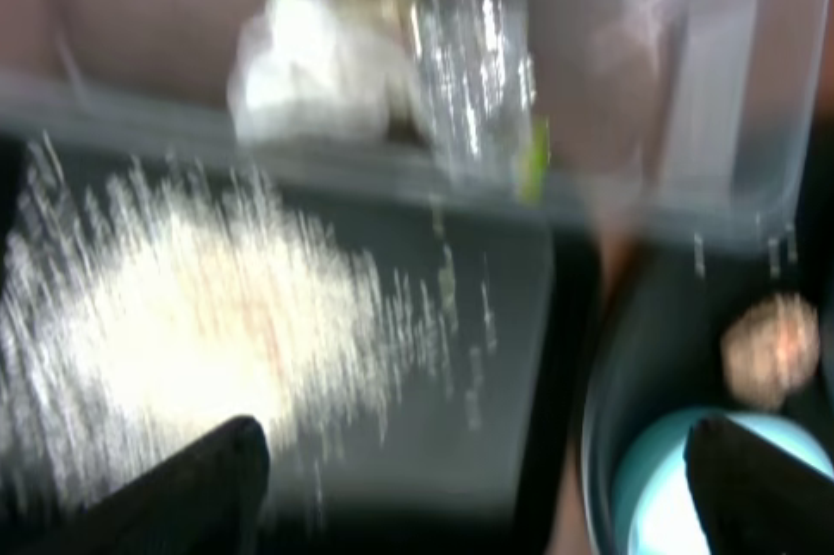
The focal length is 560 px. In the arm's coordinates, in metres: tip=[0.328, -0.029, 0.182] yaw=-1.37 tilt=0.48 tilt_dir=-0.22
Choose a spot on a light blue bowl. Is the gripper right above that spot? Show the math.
Light blue bowl: pixel (652, 497)
Where the gripper would land: (396, 306)
Offset right in the image ≈ 0.130 m
Offset up in the image ≈ -0.098 m
Image right, in the arm's axes = (cos(yaw), sin(yaw)) = (cos(-1.37), sin(-1.37)) = (0.199, -0.980)
Image up, in the arm's axes = (-sin(yaw), cos(yaw)) = (0.980, 0.199)
Move = offset right * image right + offset up * image up = 0.130 * (0.199, -0.980) + (-0.098) * (0.980, 0.199) = (-0.070, -0.147) m
Target = tip + move = (0.328, -0.029) + (-0.070, -0.147) = (0.258, -0.176) m
Length of the move = sqrt((-0.070)^2 + (-0.147)^2) = 0.163 m
Lined up (within 0.02 m)? 0.163 >= 0.02, so no
